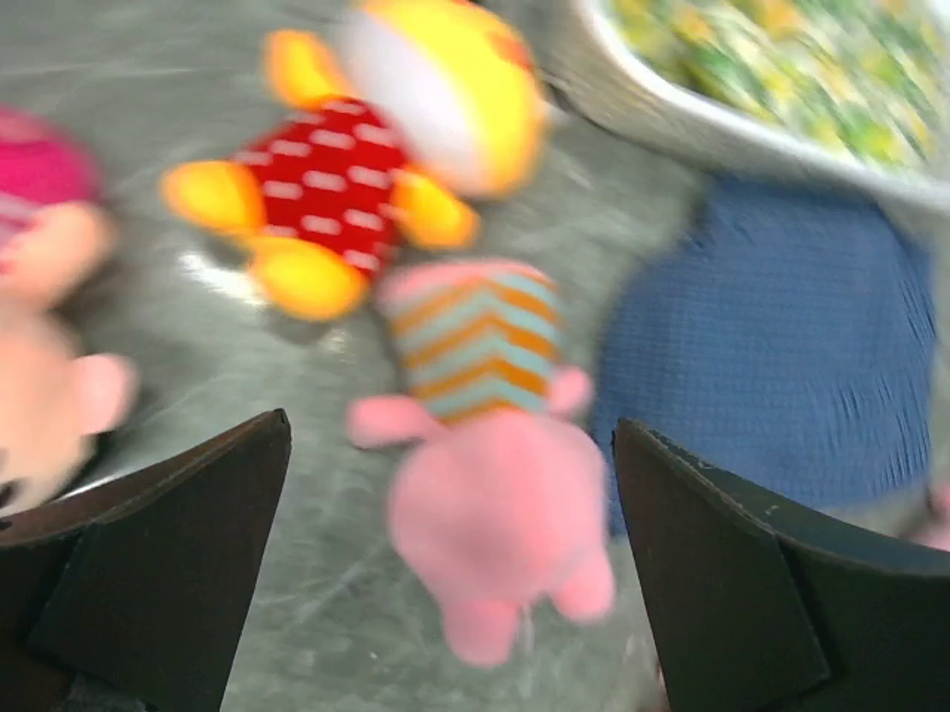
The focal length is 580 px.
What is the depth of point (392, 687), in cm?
32.3
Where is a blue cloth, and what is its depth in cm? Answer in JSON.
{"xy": [774, 344], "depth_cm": 35.5}
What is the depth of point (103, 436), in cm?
28.7
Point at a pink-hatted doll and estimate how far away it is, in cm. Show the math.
Location: (496, 496)
Opposite edges: (418, 267), (538, 600)
Size in the image = √((538 - 418)² + (600 - 267)²) = 354 px
Actual size ≈ 16.7 cm
Depth = focal length · actual size / size in the image = 580 · 16.7 / 354 = 27.4 cm
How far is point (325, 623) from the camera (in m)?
0.314
